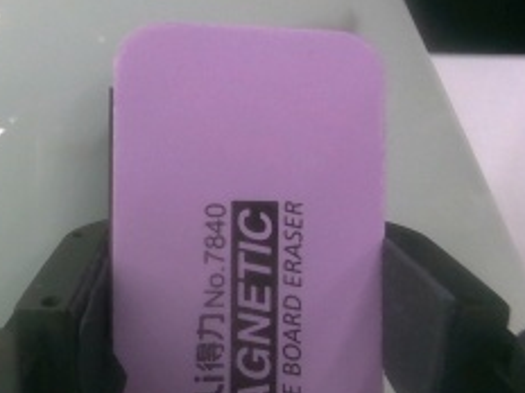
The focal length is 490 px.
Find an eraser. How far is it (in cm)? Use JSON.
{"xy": [250, 118], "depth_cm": 8.0}
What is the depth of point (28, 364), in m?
0.067
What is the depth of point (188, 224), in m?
0.079
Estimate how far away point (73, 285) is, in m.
0.072
